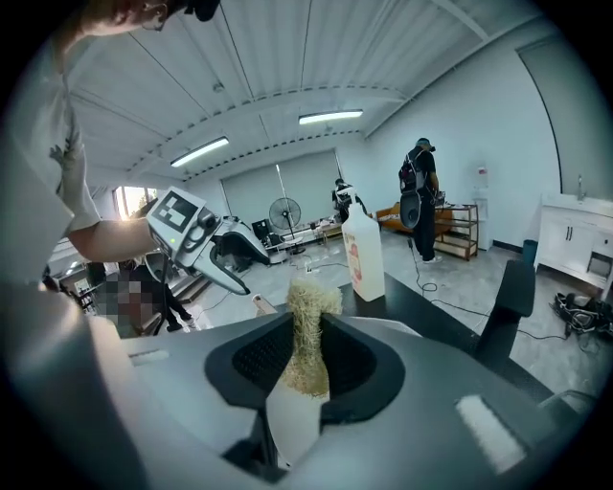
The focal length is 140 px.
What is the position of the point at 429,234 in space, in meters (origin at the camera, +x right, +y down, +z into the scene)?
(1.537, -0.095, 1.529)

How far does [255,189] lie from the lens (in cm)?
382.0

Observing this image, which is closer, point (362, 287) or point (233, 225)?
point (233, 225)

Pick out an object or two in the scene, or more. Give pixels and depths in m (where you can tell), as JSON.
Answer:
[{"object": "straw-coloured fibre scrubber", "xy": [308, 326]}, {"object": "person", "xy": [424, 195], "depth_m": 1.396}, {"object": "white detergent bottle", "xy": [364, 252], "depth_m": 0.344}]

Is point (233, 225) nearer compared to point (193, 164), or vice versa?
point (233, 225)

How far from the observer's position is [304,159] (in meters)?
3.759

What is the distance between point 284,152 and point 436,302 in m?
4.370

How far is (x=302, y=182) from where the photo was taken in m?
3.898

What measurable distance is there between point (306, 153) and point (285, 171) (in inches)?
29.87

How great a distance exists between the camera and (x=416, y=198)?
148.9 centimetres

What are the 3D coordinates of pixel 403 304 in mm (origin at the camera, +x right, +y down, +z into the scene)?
(251, 167, 326)

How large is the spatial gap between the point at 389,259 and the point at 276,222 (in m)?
2.733

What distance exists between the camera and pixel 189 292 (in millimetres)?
2480

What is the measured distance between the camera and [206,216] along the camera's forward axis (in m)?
0.188

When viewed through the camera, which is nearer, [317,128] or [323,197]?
[317,128]

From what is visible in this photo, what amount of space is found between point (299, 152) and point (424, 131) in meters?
3.020

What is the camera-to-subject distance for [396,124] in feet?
7.760

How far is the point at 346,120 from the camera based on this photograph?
275.0cm
